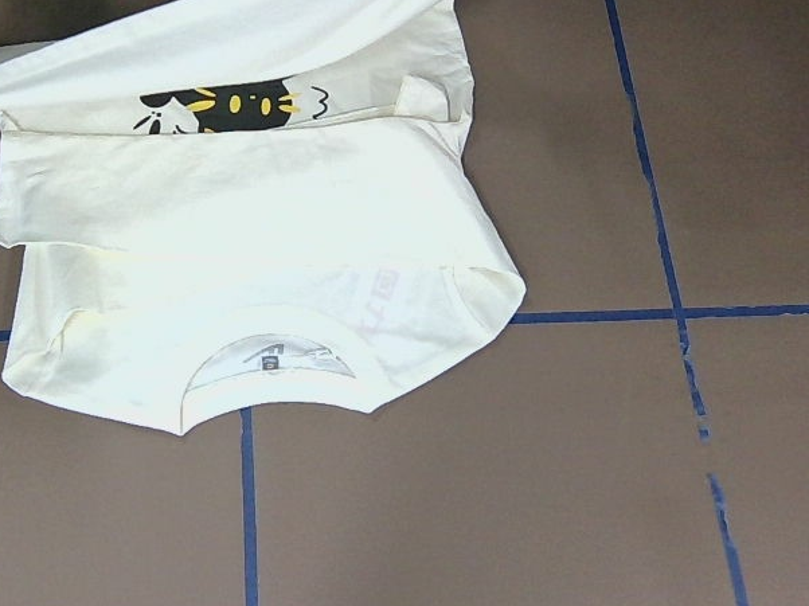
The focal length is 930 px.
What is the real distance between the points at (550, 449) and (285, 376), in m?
0.237
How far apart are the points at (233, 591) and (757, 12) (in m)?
0.800
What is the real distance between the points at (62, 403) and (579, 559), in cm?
45.1
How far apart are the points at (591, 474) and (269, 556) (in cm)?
28.1
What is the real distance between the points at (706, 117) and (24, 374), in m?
0.709
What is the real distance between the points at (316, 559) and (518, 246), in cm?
33.7
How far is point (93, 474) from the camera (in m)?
0.776
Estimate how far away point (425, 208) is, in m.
0.865
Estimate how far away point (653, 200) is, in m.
0.905
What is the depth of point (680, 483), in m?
0.792
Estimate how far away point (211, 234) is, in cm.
85.7
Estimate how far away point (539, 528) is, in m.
0.773
